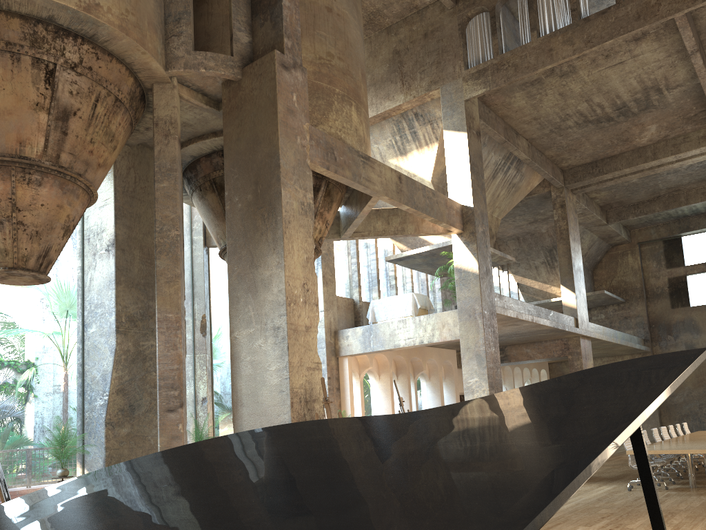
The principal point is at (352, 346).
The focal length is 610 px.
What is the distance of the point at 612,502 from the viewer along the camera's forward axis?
9.91m

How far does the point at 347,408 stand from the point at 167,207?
912 cm

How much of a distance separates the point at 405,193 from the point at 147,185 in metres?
4.84

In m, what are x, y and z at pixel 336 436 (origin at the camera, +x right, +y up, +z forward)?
(-0.03, -0.16, 1.09)

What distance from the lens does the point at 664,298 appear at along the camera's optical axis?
2649 cm

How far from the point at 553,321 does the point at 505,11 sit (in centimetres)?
933

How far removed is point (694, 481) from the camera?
11066 mm

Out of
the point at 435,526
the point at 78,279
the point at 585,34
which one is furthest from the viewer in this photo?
the point at 78,279

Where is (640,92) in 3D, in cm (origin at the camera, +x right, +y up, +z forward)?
(727, 641, 1530)

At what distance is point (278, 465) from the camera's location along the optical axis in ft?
3.19

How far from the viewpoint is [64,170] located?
765cm

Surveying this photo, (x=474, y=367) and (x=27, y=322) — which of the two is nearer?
(x=474, y=367)

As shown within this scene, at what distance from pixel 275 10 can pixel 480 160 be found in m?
7.30

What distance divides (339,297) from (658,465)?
924cm

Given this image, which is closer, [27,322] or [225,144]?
[225,144]

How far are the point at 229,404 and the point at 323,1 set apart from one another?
153 ft

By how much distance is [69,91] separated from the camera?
7433mm

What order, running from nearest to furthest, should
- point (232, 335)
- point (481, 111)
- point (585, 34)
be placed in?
point (232, 335), point (585, 34), point (481, 111)

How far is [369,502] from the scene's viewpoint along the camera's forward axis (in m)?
0.69

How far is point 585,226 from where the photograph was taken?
2439cm

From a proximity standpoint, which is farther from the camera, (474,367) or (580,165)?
(580,165)

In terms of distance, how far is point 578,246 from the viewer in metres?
20.3

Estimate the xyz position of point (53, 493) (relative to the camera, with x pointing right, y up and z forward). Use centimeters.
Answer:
(-59, -29, 119)
